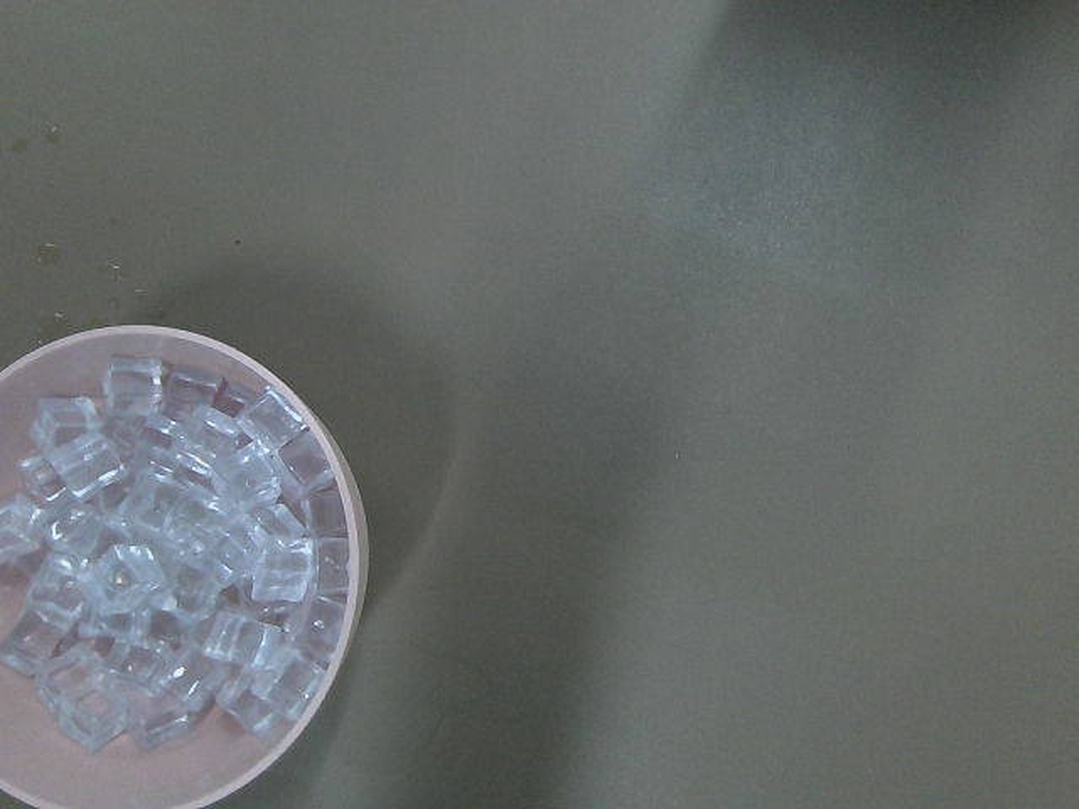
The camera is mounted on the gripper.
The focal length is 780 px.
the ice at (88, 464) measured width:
2.5 cm
